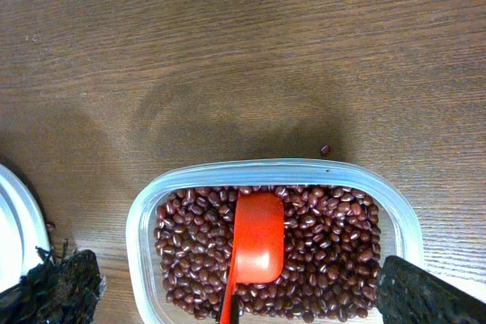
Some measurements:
(1) If this photo were mirrored left-to-right, would the red scoop at (258, 236) appear on the right or left of the dark red-brown beans at (335, 243)?
Solution: Right.
(2) From the viewpoint of someone standing in front of the camera but facing away from the lens, on which side, left or right, does the dark red-brown beans at (335, 243) sit relative to the red scoop at (258, 236)?
Solution: Right.
